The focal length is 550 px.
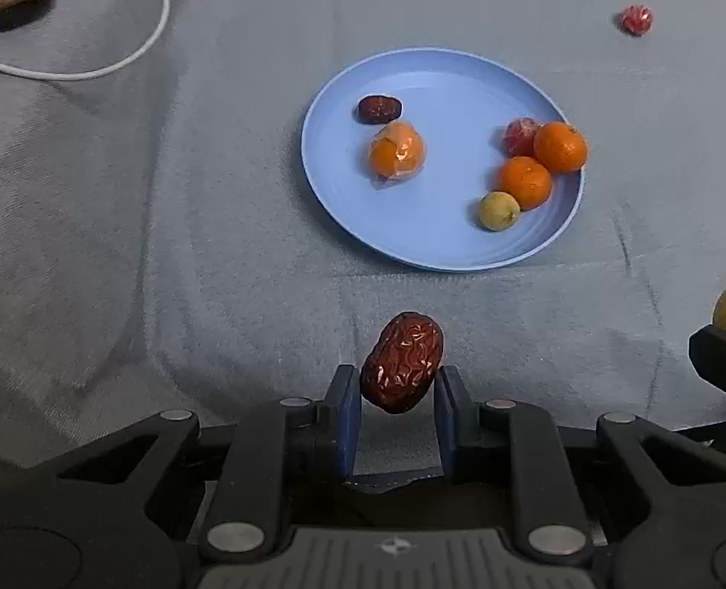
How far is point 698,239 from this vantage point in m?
0.354

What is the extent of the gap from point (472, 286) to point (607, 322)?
93mm

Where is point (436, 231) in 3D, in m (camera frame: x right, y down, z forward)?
(0.048, -0.041, 0.354)

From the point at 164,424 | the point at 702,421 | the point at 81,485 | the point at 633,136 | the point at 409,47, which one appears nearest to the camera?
the point at 81,485

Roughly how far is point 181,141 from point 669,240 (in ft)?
1.225

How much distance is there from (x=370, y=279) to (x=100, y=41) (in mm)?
224

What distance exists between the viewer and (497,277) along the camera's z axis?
34.3 cm

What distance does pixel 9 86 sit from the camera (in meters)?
0.225

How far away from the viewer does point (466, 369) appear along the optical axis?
1.055 ft

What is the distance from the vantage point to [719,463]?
73 millimetres

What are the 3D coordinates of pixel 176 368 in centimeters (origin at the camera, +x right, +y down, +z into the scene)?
(-11.5, 4.7, 32.3)

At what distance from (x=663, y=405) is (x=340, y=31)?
39.9cm

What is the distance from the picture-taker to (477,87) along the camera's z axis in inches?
15.77

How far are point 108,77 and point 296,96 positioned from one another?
0.163 meters

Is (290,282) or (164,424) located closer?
(164,424)

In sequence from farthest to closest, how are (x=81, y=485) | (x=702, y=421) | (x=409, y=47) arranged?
(x=409, y=47) > (x=702, y=421) > (x=81, y=485)

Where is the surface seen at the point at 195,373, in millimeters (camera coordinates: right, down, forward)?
(-103, 49, 323)

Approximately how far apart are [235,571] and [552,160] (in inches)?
13.61

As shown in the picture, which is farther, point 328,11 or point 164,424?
point 328,11

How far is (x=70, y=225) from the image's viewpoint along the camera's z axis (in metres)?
0.252

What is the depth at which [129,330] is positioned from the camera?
0.296 metres

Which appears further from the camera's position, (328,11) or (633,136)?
(328,11)

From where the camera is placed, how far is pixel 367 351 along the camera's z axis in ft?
1.073
